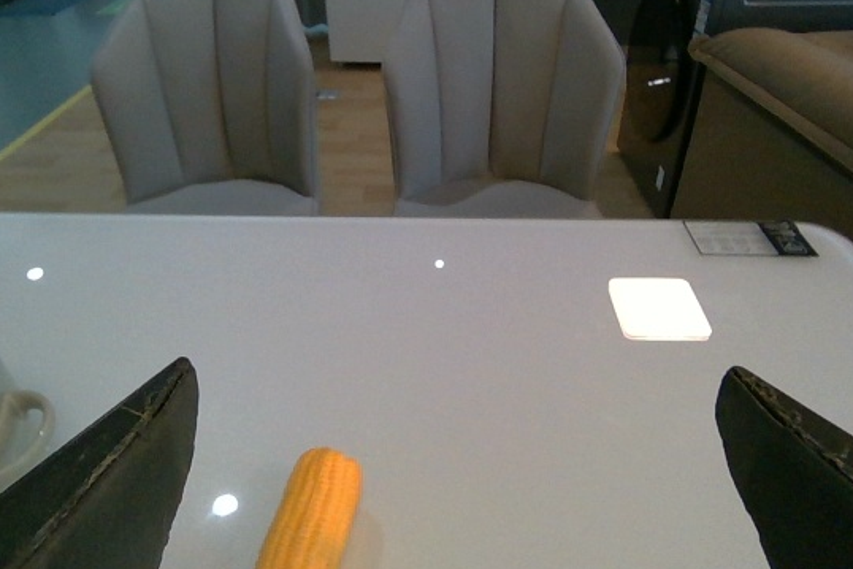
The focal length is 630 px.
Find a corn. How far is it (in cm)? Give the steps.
Pixel: (305, 530)
Opposite edges: (269, 526), (345, 550)
Size in pixels = √((345 − 269)² + (550 − 526)²) = 80 px
Real size ≈ 5.0 cm
Distance = focal length × real size / size in pixels = 630 × 5.0 / 80 = 39.4 cm
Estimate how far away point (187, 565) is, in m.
0.42
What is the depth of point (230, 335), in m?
0.63
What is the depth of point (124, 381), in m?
0.57
